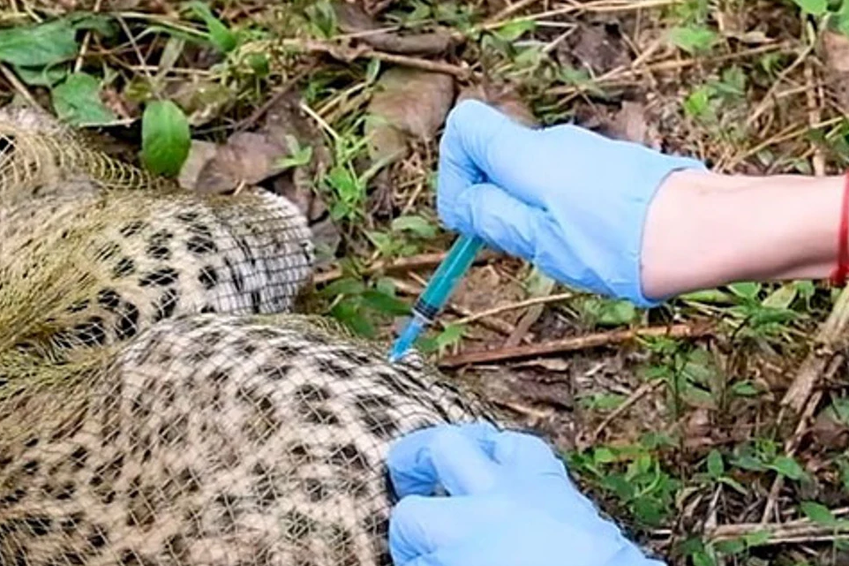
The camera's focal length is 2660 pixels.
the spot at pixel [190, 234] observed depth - 134 centimeters
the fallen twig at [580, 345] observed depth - 158 centimeters
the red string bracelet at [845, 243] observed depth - 125 centimeters
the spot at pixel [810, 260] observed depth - 127 centimeters
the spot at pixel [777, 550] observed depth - 149 centimeters
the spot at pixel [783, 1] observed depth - 167 centimeters
